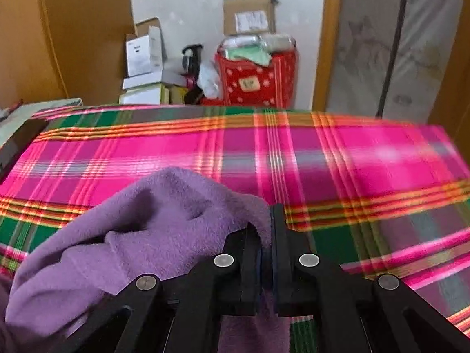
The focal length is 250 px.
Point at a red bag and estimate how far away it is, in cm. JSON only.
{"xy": [249, 84], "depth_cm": 93.4}
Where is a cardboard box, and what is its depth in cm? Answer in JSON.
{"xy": [253, 13], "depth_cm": 89.6}
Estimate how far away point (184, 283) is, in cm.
6.6
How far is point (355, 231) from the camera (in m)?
0.204
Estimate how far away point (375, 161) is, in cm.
27.3
